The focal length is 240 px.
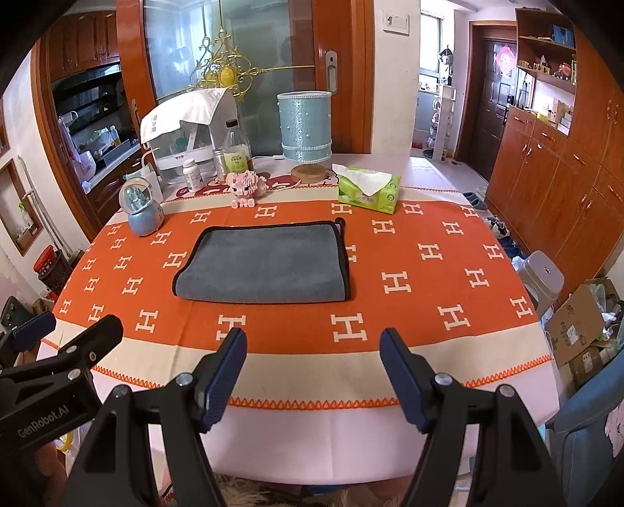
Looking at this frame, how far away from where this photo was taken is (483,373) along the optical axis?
10.15 inches

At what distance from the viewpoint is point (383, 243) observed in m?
0.449

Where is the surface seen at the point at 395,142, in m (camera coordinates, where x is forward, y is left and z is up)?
(0.752, -0.303, 0.460)

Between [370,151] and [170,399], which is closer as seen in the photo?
[170,399]

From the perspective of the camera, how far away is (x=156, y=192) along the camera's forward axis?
60.4 centimetres

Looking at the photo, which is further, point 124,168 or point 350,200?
point 124,168

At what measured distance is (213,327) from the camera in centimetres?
33.8

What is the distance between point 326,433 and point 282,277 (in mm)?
245

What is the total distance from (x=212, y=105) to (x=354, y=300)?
65.1 centimetres

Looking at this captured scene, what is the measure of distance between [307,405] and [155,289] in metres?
0.352

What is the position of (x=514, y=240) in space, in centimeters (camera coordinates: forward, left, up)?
(146.9, -170.2, 23.7)

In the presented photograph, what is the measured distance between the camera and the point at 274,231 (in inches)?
18.51

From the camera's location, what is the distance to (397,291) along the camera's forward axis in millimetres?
370

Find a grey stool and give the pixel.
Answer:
(544, 279)

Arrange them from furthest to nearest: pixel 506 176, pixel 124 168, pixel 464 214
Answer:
1. pixel 506 176
2. pixel 124 168
3. pixel 464 214

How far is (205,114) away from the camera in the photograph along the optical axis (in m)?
0.524

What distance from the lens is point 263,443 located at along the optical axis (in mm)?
226

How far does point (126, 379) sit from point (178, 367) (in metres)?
0.112
